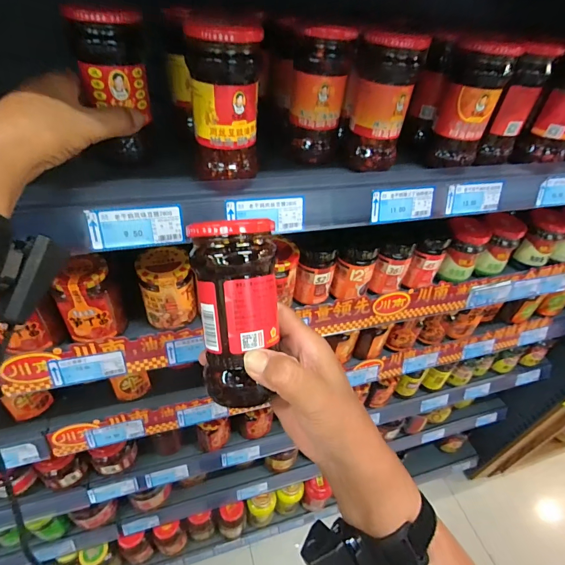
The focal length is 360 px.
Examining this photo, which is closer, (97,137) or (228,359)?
(228,359)

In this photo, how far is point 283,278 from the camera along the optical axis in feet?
1.55

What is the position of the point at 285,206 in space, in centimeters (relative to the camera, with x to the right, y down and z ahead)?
(0.3, -8.1, 37.6)

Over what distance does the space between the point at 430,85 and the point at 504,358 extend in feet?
2.49

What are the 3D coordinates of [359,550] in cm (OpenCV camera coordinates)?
(6.0, 21.1, 28.0)

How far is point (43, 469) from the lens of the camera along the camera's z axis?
627 millimetres

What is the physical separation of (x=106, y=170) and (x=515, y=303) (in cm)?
80.4

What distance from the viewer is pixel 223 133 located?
321 mm

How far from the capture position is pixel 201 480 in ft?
3.02

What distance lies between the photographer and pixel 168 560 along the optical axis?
1.03m

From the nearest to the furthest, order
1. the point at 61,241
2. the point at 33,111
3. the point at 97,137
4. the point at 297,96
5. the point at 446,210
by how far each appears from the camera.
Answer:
the point at 33,111, the point at 97,137, the point at 61,241, the point at 297,96, the point at 446,210

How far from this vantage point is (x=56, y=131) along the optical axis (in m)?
0.27

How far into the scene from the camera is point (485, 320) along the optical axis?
0.74m

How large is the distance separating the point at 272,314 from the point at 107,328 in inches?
10.33

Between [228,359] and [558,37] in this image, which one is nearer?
[228,359]

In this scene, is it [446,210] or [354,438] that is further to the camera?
[446,210]

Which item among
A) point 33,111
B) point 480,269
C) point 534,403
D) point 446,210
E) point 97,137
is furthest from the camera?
point 534,403

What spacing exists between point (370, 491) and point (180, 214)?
28.9cm

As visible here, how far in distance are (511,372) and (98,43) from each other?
1119mm

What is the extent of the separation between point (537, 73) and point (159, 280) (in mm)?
481

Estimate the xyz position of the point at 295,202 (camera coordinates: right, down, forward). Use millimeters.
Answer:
(13, -84, 377)

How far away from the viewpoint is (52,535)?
2.689ft

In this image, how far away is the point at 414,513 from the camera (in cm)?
27.8
